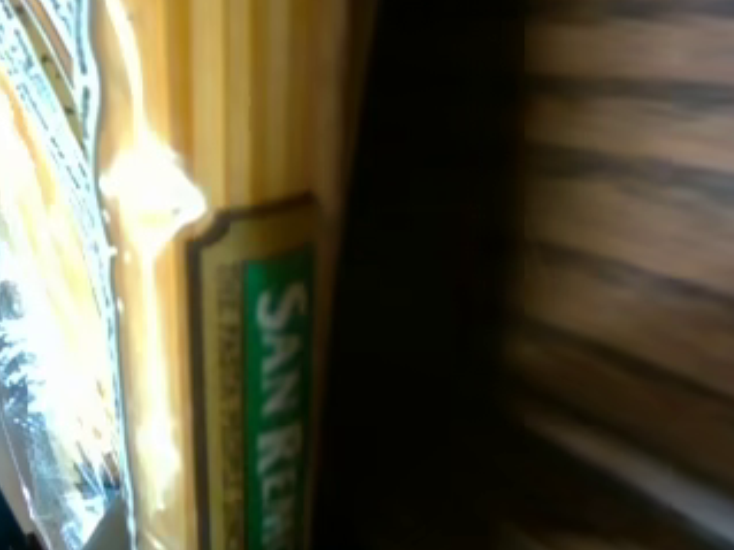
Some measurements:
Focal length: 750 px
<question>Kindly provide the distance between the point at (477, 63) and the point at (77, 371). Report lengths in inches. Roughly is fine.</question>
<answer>About 4 inches.</answer>
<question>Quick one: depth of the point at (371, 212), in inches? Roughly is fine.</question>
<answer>About 4 inches.</answer>
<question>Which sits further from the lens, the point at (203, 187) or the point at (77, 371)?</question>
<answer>The point at (77, 371).</answer>
